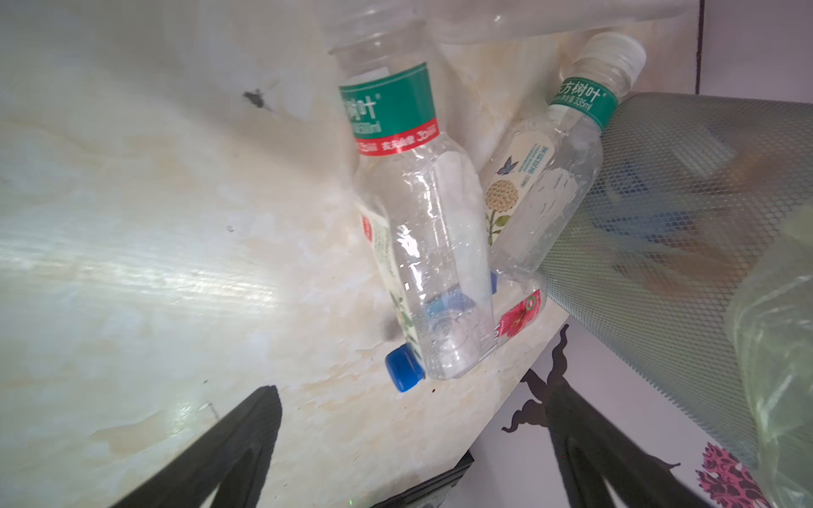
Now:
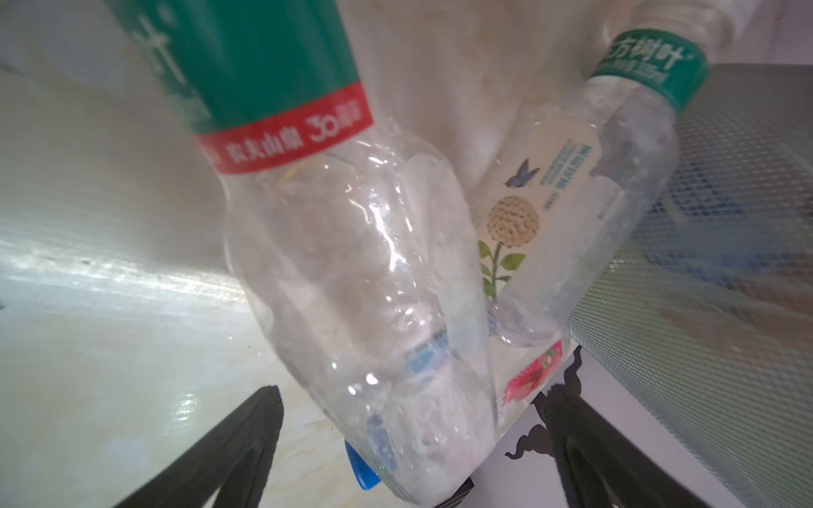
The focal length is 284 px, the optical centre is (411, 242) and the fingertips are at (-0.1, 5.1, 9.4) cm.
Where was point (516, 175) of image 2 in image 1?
[504, 166]
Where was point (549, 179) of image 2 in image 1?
[524, 168]
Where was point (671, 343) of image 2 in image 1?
[614, 283]
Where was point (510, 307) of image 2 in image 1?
[501, 250]
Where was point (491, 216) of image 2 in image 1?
[488, 194]
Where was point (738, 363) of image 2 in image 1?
[670, 300]
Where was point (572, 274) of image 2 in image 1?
[539, 229]
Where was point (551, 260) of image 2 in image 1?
[526, 219]
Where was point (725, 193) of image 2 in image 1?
[643, 178]
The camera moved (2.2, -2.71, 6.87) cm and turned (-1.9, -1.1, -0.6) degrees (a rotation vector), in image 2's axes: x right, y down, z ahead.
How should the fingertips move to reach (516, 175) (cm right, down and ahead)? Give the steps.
Same point in image 1: (504, 166)
Lens distortion: small, but non-square pixels can throw off triangulation
Depth ≈ 12.4 cm
Right of the camera ≈ 4.6 cm
Down from the camera ≈ -2.7 cm
From the fingertips = (right, down, depth) - fingertips = (4.6, -2.7, 12.4) - (-0.1, 5.1, 9.4) = (4.7, -7.8, 3.0) cm
If I closed now, would that point be between the fingertips? no
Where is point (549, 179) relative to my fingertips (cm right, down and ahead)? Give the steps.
Same point in image 1: (524, 168)
Lens distortion: small, but non-square pixels can throw off triangulation
Depth ≈ 11.6 cm
Right of the camera ≈ 5.6 cm
Down from the camera ≈ -2.4 cm
From the fingertips = (right, down, depth) - fingertips = (5.6, -2.4, 11.6) - (-0.1, 5.1, 9.4) = (5.7, -7.5, 2.2) cm
If I closed now, would that point be between the fingertips? no
